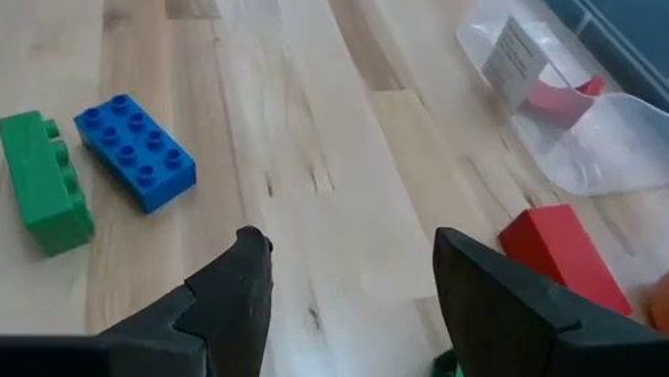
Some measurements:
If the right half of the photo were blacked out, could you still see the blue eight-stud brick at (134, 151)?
Yes.
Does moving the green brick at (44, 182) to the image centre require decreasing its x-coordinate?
No.
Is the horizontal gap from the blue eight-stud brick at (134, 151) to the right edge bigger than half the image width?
Yes.
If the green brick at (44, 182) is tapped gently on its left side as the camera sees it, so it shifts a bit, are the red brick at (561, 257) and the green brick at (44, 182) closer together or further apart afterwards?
Closer together.
